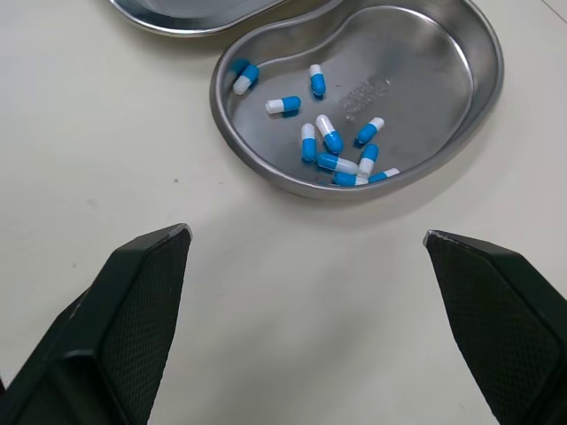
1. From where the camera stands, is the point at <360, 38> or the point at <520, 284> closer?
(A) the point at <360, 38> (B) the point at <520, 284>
B
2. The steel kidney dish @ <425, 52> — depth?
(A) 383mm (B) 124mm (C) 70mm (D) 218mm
D
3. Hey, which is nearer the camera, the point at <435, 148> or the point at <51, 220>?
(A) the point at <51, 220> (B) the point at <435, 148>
A
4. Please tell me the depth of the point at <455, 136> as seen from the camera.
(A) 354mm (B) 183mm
B
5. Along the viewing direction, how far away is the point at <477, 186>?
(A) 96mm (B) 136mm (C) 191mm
C
